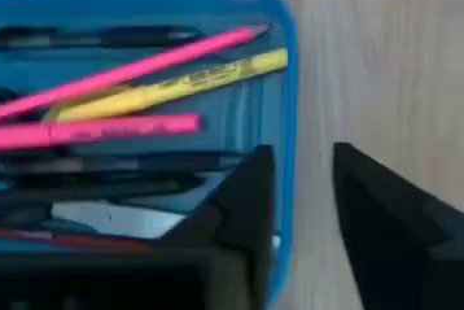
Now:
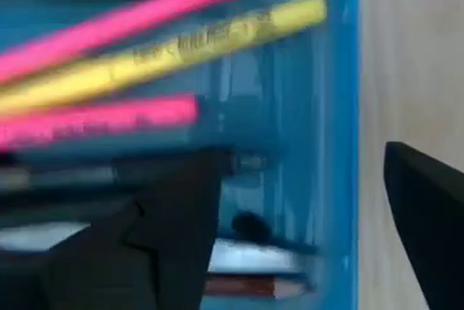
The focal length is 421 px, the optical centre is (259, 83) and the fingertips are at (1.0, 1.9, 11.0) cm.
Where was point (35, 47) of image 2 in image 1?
[97, 77]
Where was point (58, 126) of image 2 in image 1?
[106, 130]
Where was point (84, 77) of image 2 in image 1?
[126, 97]
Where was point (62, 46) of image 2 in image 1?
[115, 76]
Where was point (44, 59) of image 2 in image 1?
[102, 85]
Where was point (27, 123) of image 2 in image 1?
[85, 127]
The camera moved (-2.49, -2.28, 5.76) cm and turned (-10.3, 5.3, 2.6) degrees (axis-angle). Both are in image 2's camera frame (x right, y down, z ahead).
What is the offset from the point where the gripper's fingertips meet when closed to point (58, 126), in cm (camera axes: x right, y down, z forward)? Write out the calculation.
Match in image 1: (106, 130)
Lens distortion: small
With the camera's turn undone = (106, 130) rotated by (10.3, -5.3, -2.6) degrees = (62, 62)
Parallax in y = 62 - 126 = -64 px
Pixels from centre = 62 - 83 = -21 px
Depth = (focal length * move down - pixels from centre * move ahead) / parallax = (421 * (-2.28) - (-21) * 5.76) / (-64) = (-959.88 - (-120.96)) / (-64) = -838.92 / (-64) = 13.1 cm
Right of the camera = (x - centre x) * depth / focal length = (58 - 259) * 13.1 / 421 = -6.3 cm
Down from the camera = (y - centre y) * depth / focal length = (126 - 83) * 13.1 / 421 = 1.3 cm
Offset = (right, down, depth) - fingertips = (-6.3, 1.3, 13.1) - (1.0, 1.9, 11.0) = (-7.3, -0.6, 2.1) cm
Between the fingers? no
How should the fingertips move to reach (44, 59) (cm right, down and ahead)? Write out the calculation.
Match in image 1: (102, 85)
Lens distortion: small
With the camera's turn undone = (102, 85) rotated by (10.3, -5.3, -2.6) degrees = (52, 16)
Parallax in y = 16 - 59 = -43 px
Pixels from centre = 16 - 83 = -67 px
Depth = (focal length * move down - pixels from centre * move ahead) / parallax = (421 * (-2.28) - (-67) * 5.76) / (-43) = (-959.88 - (-385.92)) / (-43) = -573.96 / (-43) = 13.3 cm
Right of the camera = (x - centre x) * depth / focal length = (44 - 259) * 13.3 / 421 = -6.8 cm
Down from the camera = (y - centre y) * depth / focal length = (59 - 83) * 13.3 / 421 = -0.8 cm
Offset = (right, down, depth) - fingertips = (-6.8, -0.8, 13.3) - (1.0, 1.9, 11.0) = (-7.8, -2.7, 2.3) cm
Between the fingers? no
